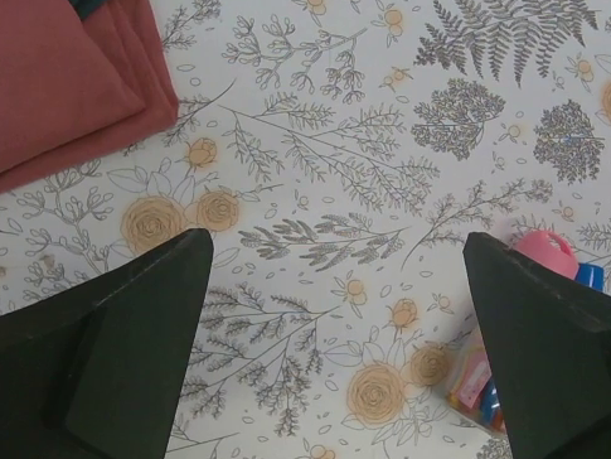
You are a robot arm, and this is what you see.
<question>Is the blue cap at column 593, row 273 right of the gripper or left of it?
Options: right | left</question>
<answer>right</answer>
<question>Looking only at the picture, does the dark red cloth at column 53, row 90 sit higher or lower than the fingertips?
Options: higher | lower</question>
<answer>higher</answer>
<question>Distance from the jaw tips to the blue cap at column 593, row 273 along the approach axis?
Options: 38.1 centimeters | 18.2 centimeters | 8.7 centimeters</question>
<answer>8.7 centimeters</answer>
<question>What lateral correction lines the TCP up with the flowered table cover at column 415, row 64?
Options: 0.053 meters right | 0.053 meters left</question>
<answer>0.053 meters right</answer>
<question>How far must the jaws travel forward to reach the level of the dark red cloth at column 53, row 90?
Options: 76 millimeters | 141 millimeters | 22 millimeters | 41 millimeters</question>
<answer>141 millimeters</answer>
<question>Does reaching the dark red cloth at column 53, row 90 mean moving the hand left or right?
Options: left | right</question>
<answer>left</answer>
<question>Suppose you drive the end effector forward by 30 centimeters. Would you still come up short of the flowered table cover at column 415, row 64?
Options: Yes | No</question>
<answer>No</answer>
